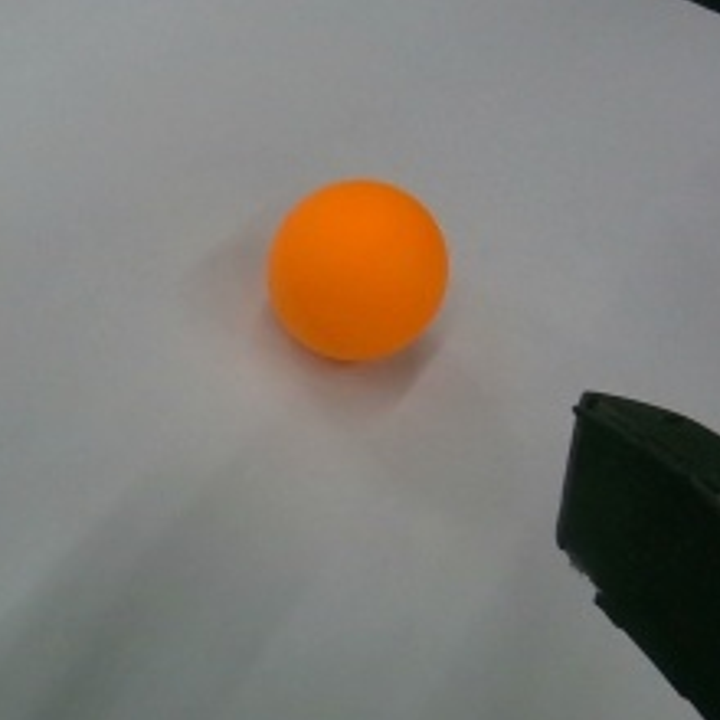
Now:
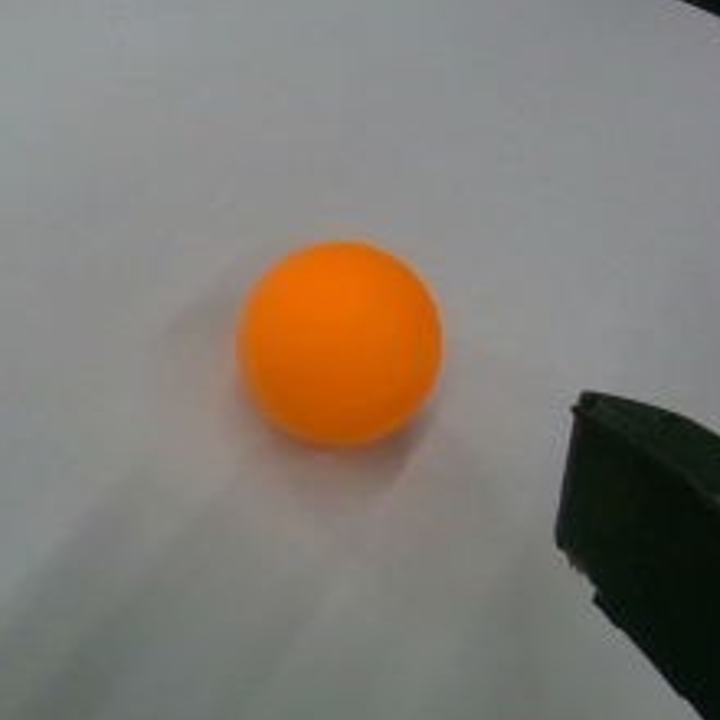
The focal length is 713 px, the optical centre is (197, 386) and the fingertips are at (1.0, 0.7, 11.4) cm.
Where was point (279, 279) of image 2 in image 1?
[307, 212]
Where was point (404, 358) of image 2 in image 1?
[417, 279]
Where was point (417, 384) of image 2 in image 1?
[428, 303]
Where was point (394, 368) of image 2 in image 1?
[408, 288]
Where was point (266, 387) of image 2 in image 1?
[295, 309]
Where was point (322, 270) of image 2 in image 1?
[345, 203]
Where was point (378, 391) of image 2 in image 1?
[393, 309]
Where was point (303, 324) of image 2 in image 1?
[329, 249]
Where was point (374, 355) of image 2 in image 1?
[391, 274]
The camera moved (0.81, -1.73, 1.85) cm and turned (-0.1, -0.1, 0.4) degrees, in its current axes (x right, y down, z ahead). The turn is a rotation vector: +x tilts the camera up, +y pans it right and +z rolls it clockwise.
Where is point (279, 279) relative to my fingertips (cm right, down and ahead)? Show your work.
Match in image 1: (307, 212)
Lens distortion: small
Corrected for the turn = (307, 212) rotated by (0.1, 0.1, -0.4) degrees = (307, 210)
Disparity in y = 210 - 279 = -69 px
Pixels from centre = 210 - 386 = -176 px
Depth = (focal length × move down - pixels from centre × move ahead) / disparity = (713 × (-1.73) - (-176) × 1.85) / (-69) = (-1233.49 - (-325.6)) / (-69) = -907.89 / (-69) = 13.2 cm
Right of the camera = (x - centre x) × depth / focal length = (279 - 197) × 13.2 / 713 = 1.5 cm
Down from the camera = (y - centre y) × depth / focal length = (279 - 386) × 13.2 / 713 = -2.0 cm
Offset = (right, down, depth) - fingertips = (1.5, -2.0, 13.2) - (1.0, 0.7, 11.4) = (0.5, -2.7, 1.8) cm
Between the fingers? no
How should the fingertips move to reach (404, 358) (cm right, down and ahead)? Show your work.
Match in image 1: (417, 279)
Lens distortion: small
Corrected for the turn = (417, 279) rotated by (0.1, 0.1, -0.4) degrees = (418, 276)
Disparity in y = 276 - 358 = -82 px
Pixels from centre = 276 - 386 = -110 px
Depth = (focal length × move down - pixels from centre × move ahead) / disparity = (713 × (-1.73) - (-110) × 1.85) / (-82) = (-1233.49 - (-203.5)) / (-82) = -1029.99 / (-82) = 12.6 cm
Right of the camera = (x - centre x) × depth / focal length = (404 - 197) × 12.6 / 713 = 3.7 cm
Down from the camera = (y - centre y) × depth / focal length = (358 - 386) × 12.6 / 713 = -0.5 cm
Offset = (right, down, depth) - fingertips = (3.7, -0.5, 12.6) - (1.0, 0.7, 11.4) = (2.7, -1.2, 1.2) cm
Between the fingers? no
